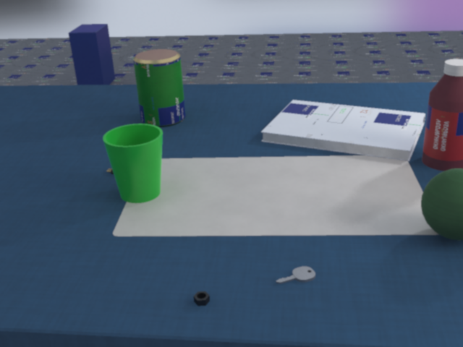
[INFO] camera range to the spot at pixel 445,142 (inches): 29
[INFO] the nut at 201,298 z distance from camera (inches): 21
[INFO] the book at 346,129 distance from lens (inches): 33
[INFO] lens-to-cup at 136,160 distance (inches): 27
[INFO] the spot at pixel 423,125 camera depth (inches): 35
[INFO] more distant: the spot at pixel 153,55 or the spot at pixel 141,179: spot at pixel 153,55
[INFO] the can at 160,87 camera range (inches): 35
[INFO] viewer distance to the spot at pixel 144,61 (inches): 35
